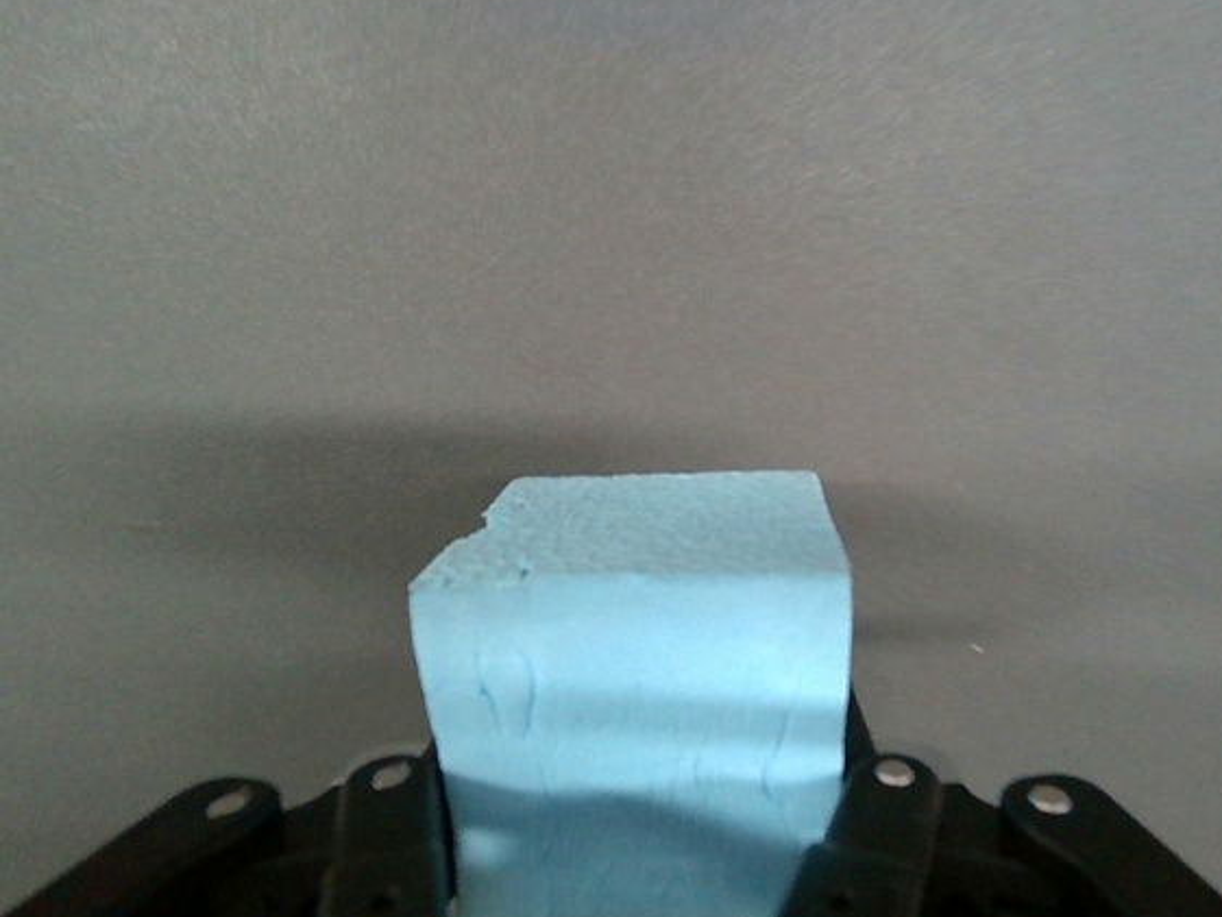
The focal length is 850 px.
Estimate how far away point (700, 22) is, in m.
0.179
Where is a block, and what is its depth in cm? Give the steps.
Location: (632, 643)
Opposite edges: (428, 702), (846, 702)
Size in the image = 846 − 428 = 418 px
Real size ≈ 5.6 cm
Distance = focal length × real size ÷ size in the image = 850 × 5.6 ÷ 418 = 11.4 cm
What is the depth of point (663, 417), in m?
0.191
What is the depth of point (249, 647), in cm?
19.7
